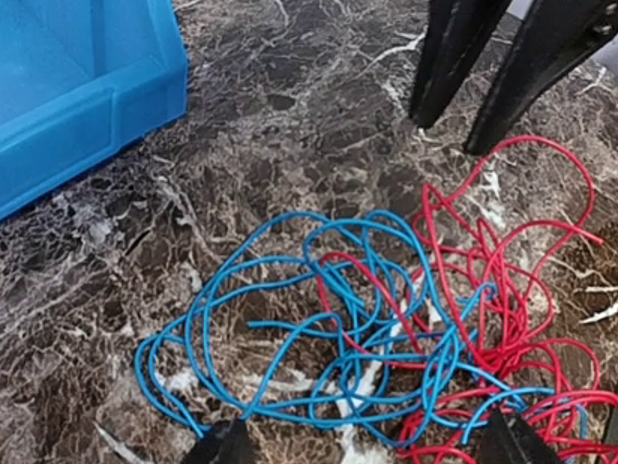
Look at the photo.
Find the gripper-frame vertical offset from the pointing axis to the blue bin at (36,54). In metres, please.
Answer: About 0.041 metres up.
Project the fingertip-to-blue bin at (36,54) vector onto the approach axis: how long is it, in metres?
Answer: Estimated 0.218 metres.
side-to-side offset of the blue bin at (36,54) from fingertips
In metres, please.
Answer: Probably 0.205 metres to the left.
